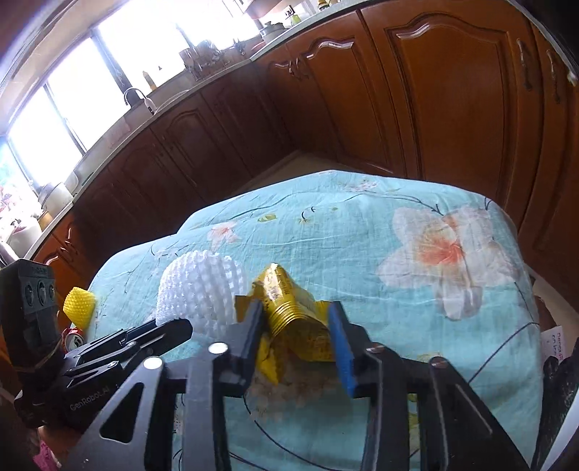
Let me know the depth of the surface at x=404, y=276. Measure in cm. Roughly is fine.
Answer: ~13 cm
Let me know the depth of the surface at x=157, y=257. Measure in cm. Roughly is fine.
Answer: ~31 cm
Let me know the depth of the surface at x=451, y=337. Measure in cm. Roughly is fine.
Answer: ~9 cm
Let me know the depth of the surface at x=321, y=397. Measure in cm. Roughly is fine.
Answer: ~11 cm
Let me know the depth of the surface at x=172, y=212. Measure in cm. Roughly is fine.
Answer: ~129 cm
